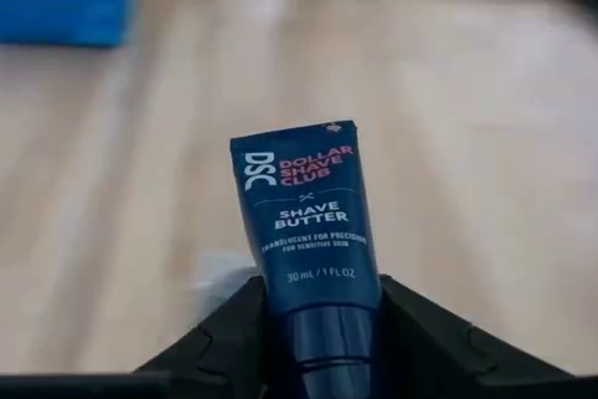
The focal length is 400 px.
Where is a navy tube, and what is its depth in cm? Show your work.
Location: (297, 167)
Edges: (266, 281), (374, 267)
Size in the image = √((374 - 266)² + (281 - 267)²) = 109 px
True size ≈ 2.4 cm
Distance = focal length × true size / size in the image = 400 × 2.4 / 109 = 8.8 cm
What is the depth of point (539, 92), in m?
0.387
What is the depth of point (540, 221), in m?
0.296
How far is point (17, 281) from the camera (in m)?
0.229
